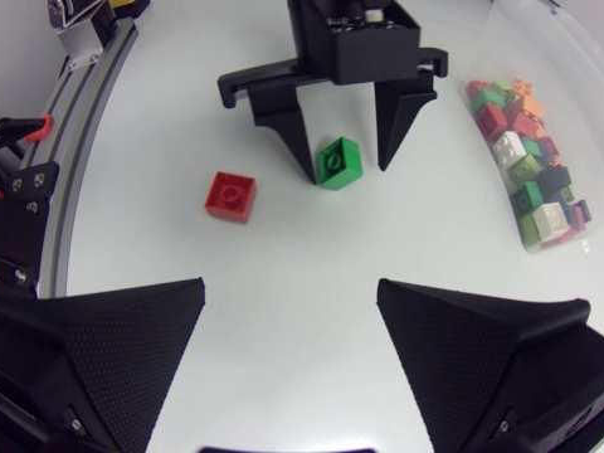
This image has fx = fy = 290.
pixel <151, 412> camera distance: 6.7 centimeters
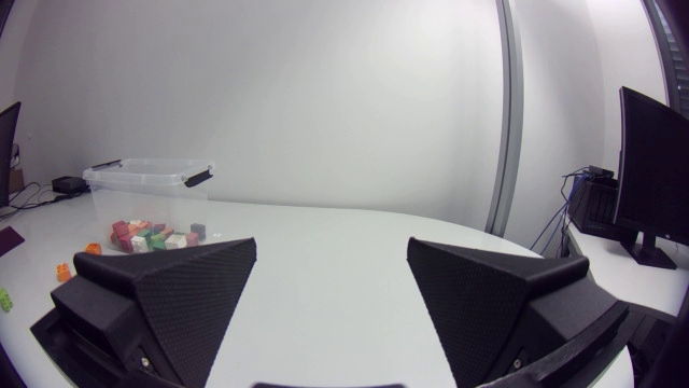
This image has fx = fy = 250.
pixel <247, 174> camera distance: 78.5 centimeters
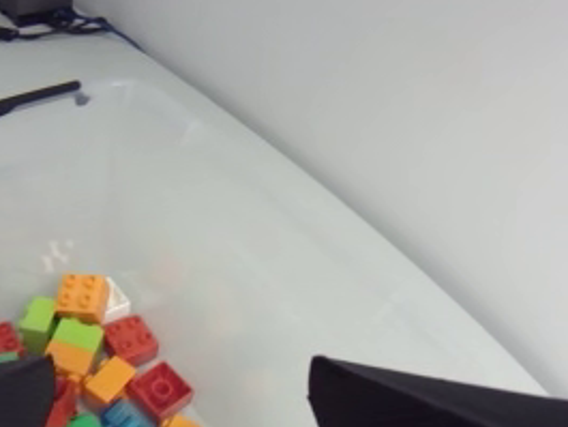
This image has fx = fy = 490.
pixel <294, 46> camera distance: 55.4 centimeters
